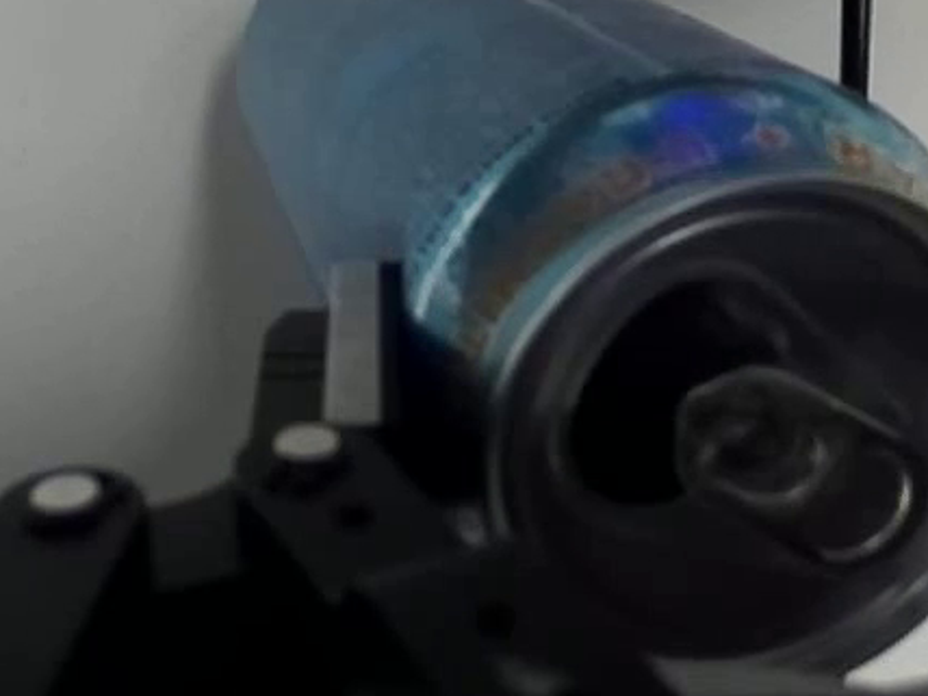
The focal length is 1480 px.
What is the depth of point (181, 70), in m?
0.32
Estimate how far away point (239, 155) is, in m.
0.33
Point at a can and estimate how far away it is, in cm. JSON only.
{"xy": [714, 315], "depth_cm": 14.8}
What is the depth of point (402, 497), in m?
0.11
